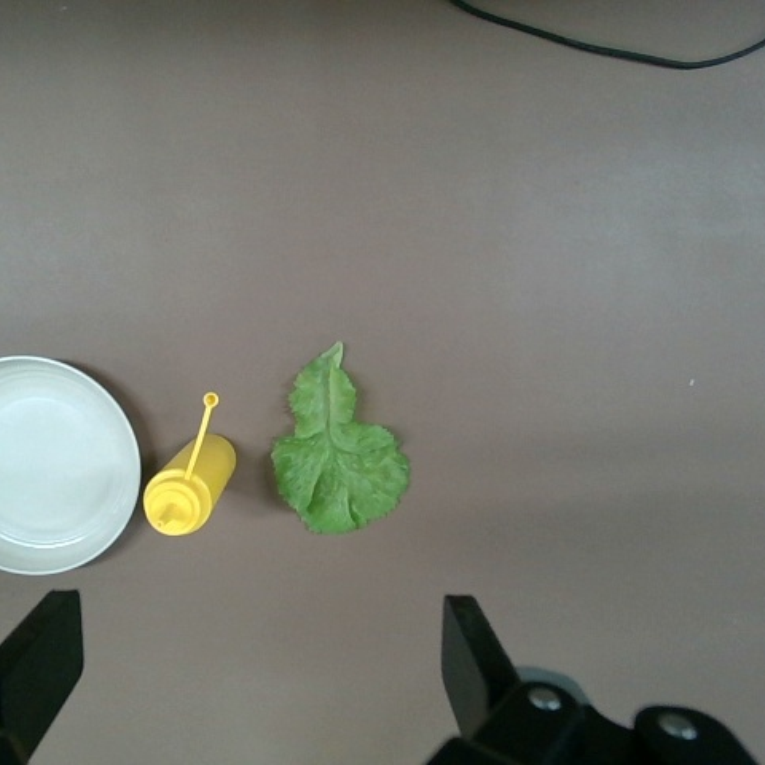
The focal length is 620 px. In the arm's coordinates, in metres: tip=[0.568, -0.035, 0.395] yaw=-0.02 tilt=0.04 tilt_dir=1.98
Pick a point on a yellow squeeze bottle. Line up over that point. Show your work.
Yellow squeeze bottle: at (182, 494)
Where the gripper would land: (299, 418)
Error right in the picture ≈ -0.075 m
Error up in the picture ≈ -0.033 m
Picture right, in the arm's axes = (cos(yaw), sin(yaw)) = (cos(-0.02), sin(-0.02)) = (1.000, -0.020)
Picture up, in the arm's axes = (-sin(yaw), cos(yaw)) = (0.020, 1.000)
Move = error right * picture right + error up * picture up = -0.075 * (1.000, -0.020) + (-0.033) * (0.020, 1.000) = (-0.076, -0.032) m
New position = tip + move = (0.568, -0.035) + (-0.076, -0.032) = (0.492, -0.067) m
Distance to move = sqrt((-0.076)^2 + (-0.032)^2) = 0.082 m
Lined up to begin with (within 0.02 m)? 0.082 >= 0.02, so no
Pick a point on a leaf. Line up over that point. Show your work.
Leaf: at (341, 469)
Where the gripper would land: (299, 418)
Error right in the picture ≈ 0.037 m
Error up in the picture ≈ -0.045 m
Picture right, in the arm's axes = (cos(yaw), sin(yaw)) = (cos(-0.02), sin(-0.02)) = (1.000, -0.020)
Picture up, in the arm's axes = (-sin(yaw), cos(yaw)) = (0.020, 1.000)
Move = error right * picture right + error up * picture up = 0.037 * (1.000, -0.020) + (-0.045) * (0.020, 1.000) = (0.036, -0.046) m
New position = tip + move = (0.568, -0.035) + (0.036, -0.046) = (0.604, -0.081) m
Distance to move = sqrt(0.036^2 + (-0.046)^2) = 0.058 m
Lined up to begin with (within 0.02 m)? 0.058 >= 0.02, so no
